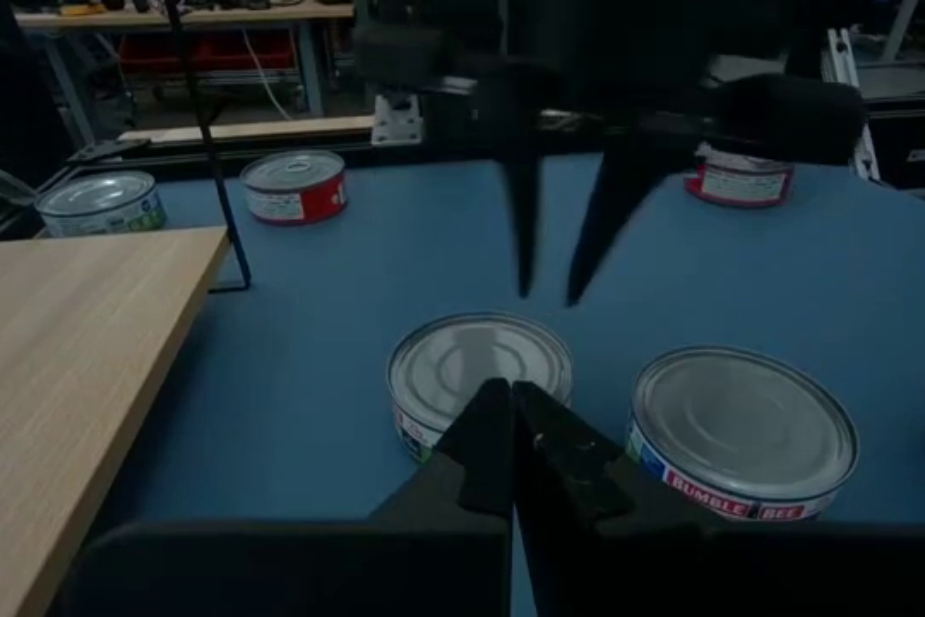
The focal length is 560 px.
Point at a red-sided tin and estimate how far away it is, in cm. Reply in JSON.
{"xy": [295, 179], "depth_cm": 44.4}
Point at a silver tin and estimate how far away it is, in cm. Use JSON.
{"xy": [108, 203], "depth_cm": 41.5}
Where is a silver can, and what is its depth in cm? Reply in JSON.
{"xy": [740, 429], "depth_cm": 22.7}
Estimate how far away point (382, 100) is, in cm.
62.4
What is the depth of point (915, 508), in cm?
22.7
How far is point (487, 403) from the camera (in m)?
0.092
